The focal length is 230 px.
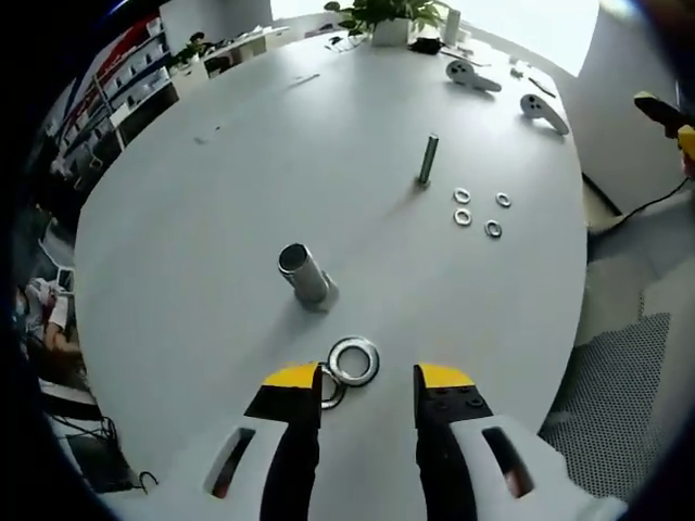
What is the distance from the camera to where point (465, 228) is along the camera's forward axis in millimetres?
192

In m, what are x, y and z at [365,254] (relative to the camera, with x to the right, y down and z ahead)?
(0.000, -0.008, 0.181)

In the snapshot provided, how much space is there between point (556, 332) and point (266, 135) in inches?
15.96

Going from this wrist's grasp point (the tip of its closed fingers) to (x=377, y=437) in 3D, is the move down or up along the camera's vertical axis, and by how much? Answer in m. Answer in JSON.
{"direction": "down", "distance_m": 0.067}

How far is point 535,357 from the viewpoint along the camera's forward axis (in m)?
0.14

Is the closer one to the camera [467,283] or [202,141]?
[467,283]

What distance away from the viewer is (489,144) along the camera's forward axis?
0.820 ft

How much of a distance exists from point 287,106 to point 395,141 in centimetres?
20.3

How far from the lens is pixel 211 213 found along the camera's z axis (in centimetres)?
20.4

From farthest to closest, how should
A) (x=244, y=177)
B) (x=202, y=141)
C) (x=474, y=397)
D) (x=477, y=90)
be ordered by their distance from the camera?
(x=477, y=90) > (x=202, y=141) > (x=244, y=177) > (x=474, y=397)

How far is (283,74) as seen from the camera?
38.7cm

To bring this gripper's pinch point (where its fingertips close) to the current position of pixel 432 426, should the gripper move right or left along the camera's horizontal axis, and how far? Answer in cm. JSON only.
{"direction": "right", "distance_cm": 2.4}

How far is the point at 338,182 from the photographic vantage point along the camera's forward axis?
0.701ft

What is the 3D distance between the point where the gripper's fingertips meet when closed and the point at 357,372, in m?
0.03

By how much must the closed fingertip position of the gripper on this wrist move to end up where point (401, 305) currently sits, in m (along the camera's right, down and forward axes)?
(0.029, -0.021, 0.040)

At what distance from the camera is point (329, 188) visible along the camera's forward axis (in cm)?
21.1

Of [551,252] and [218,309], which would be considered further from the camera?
[551,252]

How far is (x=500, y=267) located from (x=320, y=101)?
0.34 m

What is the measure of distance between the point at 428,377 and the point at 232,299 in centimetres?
15.8

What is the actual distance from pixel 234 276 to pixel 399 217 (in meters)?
0.15

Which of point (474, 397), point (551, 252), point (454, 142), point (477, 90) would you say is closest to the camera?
point (474, 397)

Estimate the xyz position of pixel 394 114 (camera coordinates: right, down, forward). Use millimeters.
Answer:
(41, -212, 273)

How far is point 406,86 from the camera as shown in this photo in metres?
0.33

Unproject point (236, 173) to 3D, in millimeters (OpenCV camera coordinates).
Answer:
(-154, -110, 228)

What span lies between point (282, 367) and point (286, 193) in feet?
0.52

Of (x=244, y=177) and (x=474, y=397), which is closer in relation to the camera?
(x=474, y=397)

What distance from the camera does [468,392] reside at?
73 millimetres
